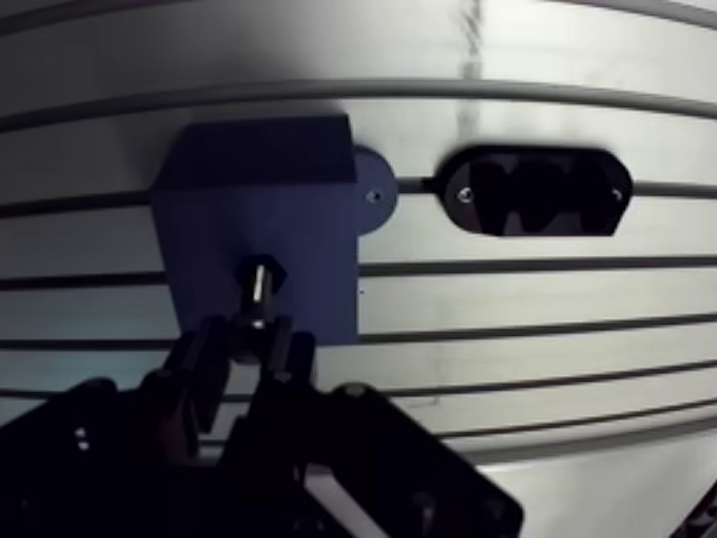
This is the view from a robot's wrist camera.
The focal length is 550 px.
> What's the distance from my viewpoint to the point at (x=410, y=49)?
[A] 0.225 m
[B] 0.049 m
[C] 0.105 m
[A]
> Is the distance from the camera to the point at (x=302, y=170) greater than the distance to the point at (x=7, y=404)?
[A] No
[B] Yes
[A]
> how far past the point at (x=314, y=160) is the point at (x=504, y=480), depth-wise
[A] 0.036 m
[B] 0.065 m
[C] 0.209 m
[D] 0.116 m
[C]
> Who is nearer to the camera, the point at (x=581, y=308) or the point at (x=198, y=53)?
[A] the point at (x=581, y=308)
[B] the point at (x=198, y=53)
[B]
